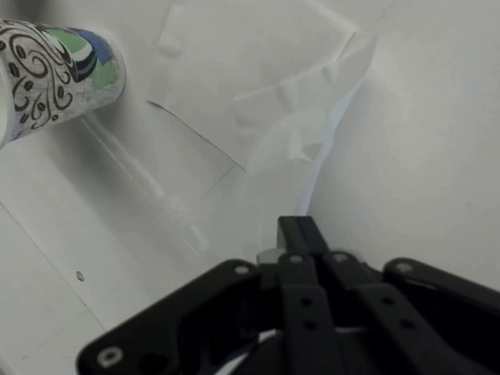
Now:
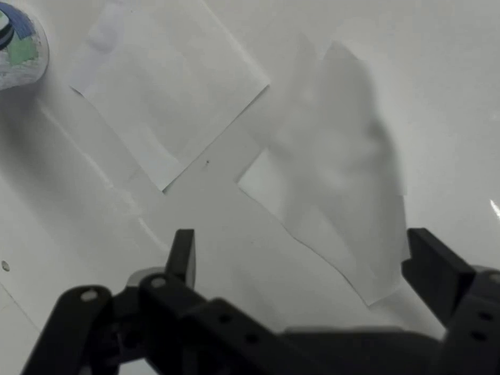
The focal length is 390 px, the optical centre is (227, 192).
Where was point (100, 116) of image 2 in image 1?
[176, 134]
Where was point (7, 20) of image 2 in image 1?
[91, 47]
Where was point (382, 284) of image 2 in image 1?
hidden
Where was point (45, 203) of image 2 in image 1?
[119, 217]
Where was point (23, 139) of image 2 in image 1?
[99, 157]
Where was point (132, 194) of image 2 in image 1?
[208, 209]
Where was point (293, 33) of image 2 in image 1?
[384, 48]
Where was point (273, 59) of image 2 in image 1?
[361, 75]
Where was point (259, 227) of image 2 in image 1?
[342, 242]
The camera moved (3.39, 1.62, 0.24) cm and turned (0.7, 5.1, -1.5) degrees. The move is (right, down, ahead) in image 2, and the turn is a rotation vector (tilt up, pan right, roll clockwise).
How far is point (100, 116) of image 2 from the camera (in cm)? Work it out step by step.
Match in image 1: (176, 134)
Lens distortion: small
Corrected for the turn = (176, 134) rotated by (-0.7, -5.1, 1.5) degrees = (142, 136)
Parallax in x = 142 - 100 = 42 px
Pixels from centre = 142 - 227 = -85 px
Depth = (focal length * move right - pixels from centre * move ahead) / parallax = (390 * 3.39 - (-85) * 0.24) / 42 = (1322.1 - (-20.4)) / 42 = 1342.5 / 42 = 32.0 cm
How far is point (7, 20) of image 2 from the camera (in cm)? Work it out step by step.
Match in image 1: (91, 47)
Lens distortion: small
Corrected for the turn = (91, 47) rotated by (-0.7, -5.1, 1.5) degrees = (55, 43)
Parallax in x = 55 - 7 = 48 px
Pixels from centre = 55 - 227 = -172 px
Depth = (focal length * move right - pixels from centre * move ahead) / parallax = (390 * 3.39 - (-172) * 0.24) / 48 = (1322.1 - (-41.28)) / 48 = 1363.38 / 48 = 28.4 cm
